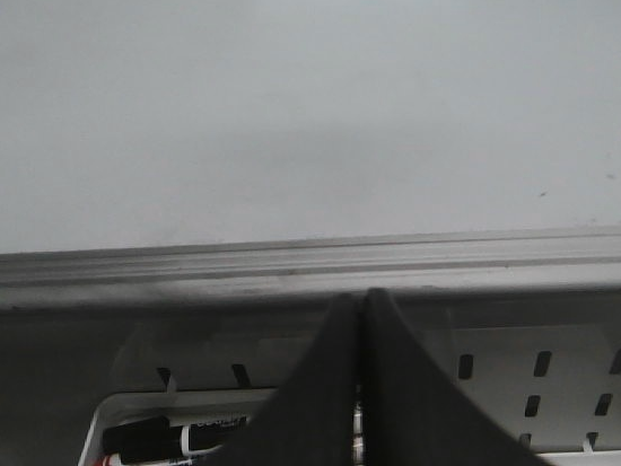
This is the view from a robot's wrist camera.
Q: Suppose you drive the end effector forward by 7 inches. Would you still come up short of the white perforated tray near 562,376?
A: No
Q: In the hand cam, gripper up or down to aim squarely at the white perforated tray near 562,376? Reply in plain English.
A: I'd say down.
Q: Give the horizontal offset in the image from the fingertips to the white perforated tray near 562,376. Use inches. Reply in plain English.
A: Around 3.7 inches right.
